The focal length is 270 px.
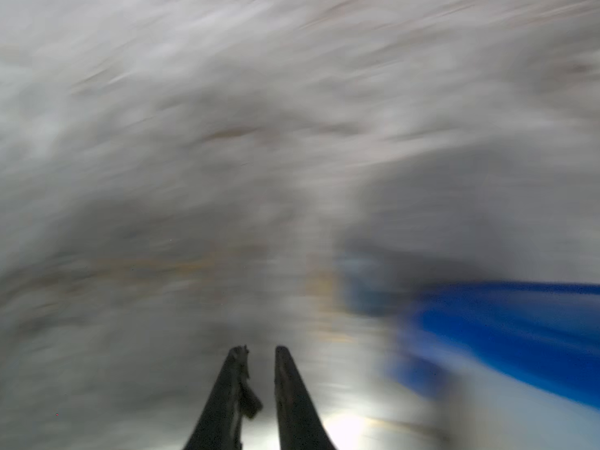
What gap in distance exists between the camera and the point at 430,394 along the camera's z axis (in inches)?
5.13

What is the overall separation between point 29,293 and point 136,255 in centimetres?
4.9

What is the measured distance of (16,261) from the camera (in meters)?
0.106

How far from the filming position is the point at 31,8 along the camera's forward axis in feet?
0.391

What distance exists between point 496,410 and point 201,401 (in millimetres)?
125

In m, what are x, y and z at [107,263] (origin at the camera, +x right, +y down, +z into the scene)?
(-0.088, 0.016, 0.113)

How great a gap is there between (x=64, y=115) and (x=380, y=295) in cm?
17.2

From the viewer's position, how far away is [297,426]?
6.5 centimetres

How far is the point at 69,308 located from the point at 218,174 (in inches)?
3.41

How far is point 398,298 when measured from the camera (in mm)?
133

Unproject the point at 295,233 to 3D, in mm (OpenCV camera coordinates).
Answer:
(-3, 3, 129)

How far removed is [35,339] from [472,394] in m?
0.189

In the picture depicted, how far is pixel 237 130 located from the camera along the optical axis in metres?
0.130

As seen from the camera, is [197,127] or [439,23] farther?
[439,23]

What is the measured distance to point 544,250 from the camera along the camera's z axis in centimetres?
14.7

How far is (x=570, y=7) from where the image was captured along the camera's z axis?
16.9cm

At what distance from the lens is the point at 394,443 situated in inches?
4.94

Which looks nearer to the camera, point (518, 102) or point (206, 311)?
point (206, 311)

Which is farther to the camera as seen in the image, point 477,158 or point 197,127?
point 477,158

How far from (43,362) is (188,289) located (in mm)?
67

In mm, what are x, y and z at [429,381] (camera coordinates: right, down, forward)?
(54, 63, 131)
